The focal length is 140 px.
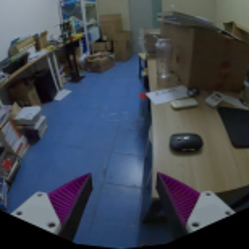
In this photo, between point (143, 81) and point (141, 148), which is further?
point (143, 81)

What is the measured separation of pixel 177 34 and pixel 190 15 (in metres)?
0.164

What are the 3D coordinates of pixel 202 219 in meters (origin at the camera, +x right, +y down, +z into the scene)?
(0.052, 0.063, 0.065)

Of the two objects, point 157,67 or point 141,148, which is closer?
point 157,67

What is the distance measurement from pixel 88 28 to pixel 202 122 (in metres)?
3.355

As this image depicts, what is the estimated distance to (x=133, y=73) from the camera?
2503mm

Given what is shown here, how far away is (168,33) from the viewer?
67.7cm

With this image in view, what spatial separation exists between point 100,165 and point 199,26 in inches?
46.71

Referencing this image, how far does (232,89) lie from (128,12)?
3.444 meters

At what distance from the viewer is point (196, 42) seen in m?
0.459

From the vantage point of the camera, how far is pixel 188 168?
1.084 feet

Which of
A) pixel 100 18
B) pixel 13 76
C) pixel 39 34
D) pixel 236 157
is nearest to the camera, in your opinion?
pixel 236 157

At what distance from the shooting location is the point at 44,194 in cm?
9.6

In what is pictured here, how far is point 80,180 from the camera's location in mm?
136

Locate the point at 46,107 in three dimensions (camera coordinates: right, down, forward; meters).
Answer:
(-1.167, -0.248, 1.870)

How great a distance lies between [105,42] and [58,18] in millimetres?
1345

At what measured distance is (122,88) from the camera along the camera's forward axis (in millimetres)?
2123

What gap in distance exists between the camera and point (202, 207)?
0.078 m

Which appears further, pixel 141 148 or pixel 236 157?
pixel 141 148

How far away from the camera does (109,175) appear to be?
1096 millimetres

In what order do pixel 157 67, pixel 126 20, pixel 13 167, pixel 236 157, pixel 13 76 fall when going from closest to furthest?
pixel 236 157
pixel 157 67
pixel 13 167
pixel 13 76
pixel 126 20

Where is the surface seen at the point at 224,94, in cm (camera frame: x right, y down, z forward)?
(52.3, -15.3, 59.4)

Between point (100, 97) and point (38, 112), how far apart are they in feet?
3.000
